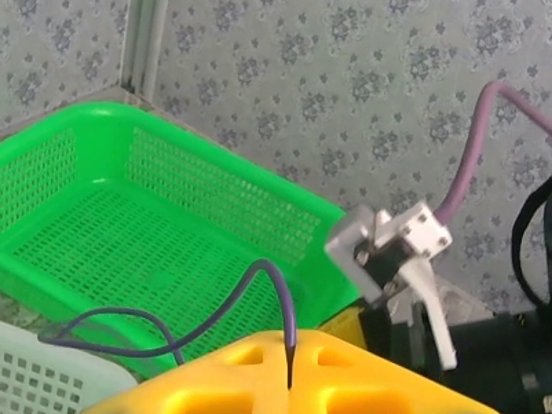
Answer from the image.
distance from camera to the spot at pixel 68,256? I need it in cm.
About 56.8 centimetres.
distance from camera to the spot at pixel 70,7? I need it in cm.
About 70.2 centimetres.
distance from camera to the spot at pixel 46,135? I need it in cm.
About 56.7 centimetres.
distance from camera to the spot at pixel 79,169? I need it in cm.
About 63.3 centimetres.
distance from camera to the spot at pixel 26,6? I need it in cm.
About 64.1 centimetres.
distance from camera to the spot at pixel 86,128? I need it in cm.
About 61.5 centimetres.
